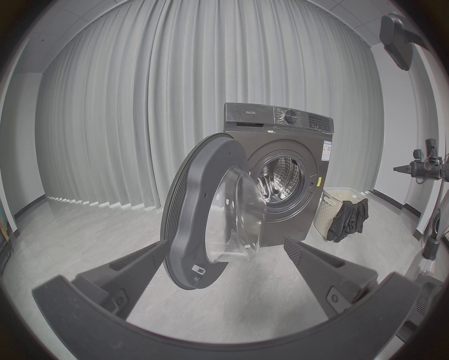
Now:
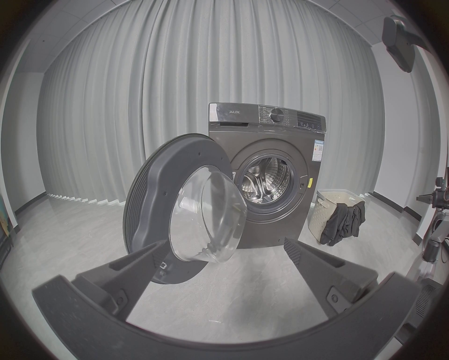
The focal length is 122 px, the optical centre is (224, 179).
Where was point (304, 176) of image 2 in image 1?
[314, 175]
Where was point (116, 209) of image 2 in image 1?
[119, 211]
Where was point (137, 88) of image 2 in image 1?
[142, 88]
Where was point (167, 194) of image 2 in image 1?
[206, 196]
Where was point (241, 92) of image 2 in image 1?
[247, 93]
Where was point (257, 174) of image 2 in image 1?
[265, 174]
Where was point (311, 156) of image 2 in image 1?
[321, 156]
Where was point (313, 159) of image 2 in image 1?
[322, 159]
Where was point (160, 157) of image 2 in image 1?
[199, 157]
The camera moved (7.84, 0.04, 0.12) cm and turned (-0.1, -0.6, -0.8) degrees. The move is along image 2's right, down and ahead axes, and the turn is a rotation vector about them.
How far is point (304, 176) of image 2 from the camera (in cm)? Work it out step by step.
Match in image 1: (314, 175)
Lens distortion: too large to triangulate
Depth by eye ~ 57.6 cm
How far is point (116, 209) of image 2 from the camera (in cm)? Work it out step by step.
Match in image 1: (119, 211)
Lens distortion: too large to triangulate
Depth by eye ~ 109.4 cm
